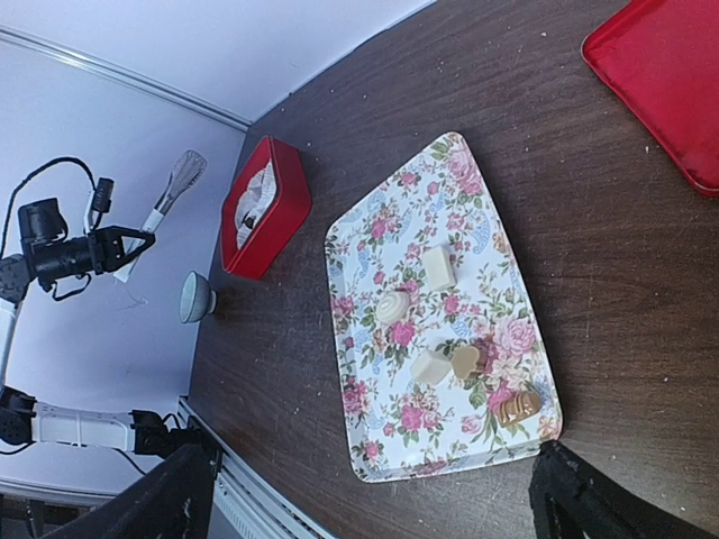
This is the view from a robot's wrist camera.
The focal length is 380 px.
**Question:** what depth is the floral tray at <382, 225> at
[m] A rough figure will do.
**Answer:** 0.41

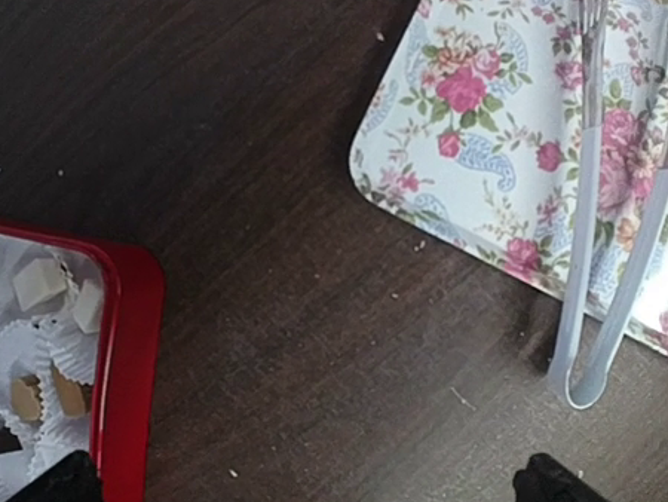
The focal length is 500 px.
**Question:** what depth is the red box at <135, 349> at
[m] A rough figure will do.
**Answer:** 0.23

